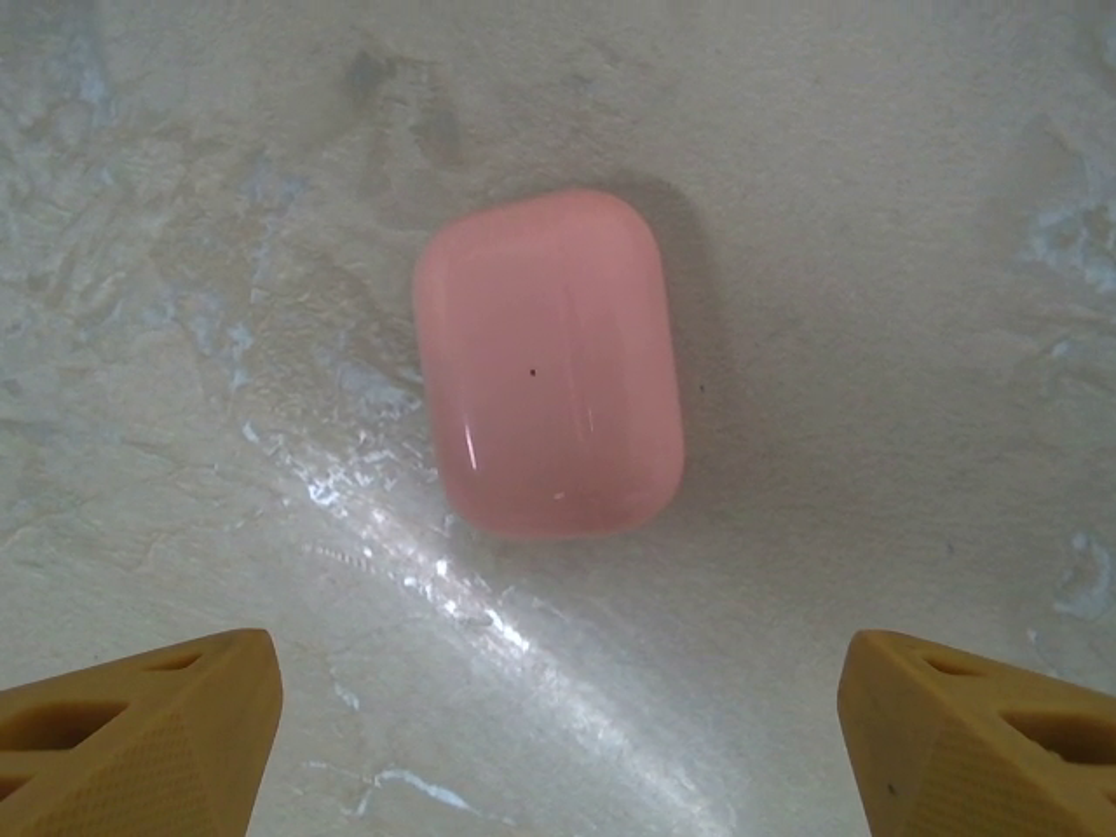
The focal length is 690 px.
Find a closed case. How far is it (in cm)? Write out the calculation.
Location: (550, 361)
Edge pixels: (528, 200), (568, 536)
Size in the image = √((568 - 528)² + (536 - 200)²) = 338 px
Real size ≈ 5.8 cm
Distance from the camera = focal length × real size / size in the image = 690 × 5.8 / 338 = 11.8 cm
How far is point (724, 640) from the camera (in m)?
0.132
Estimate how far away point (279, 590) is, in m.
0.150
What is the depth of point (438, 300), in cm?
11.8
